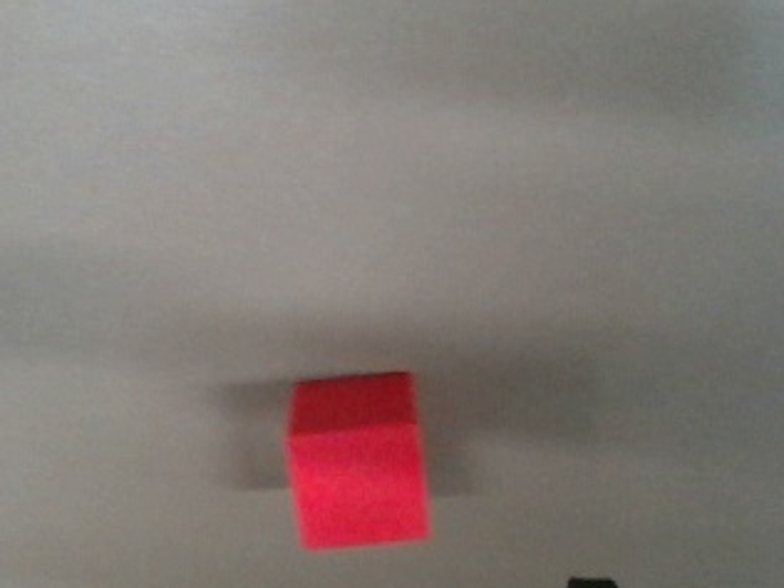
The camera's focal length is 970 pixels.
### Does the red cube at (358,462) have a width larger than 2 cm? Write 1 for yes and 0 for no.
1

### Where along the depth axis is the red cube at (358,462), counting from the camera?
24.3 cm.

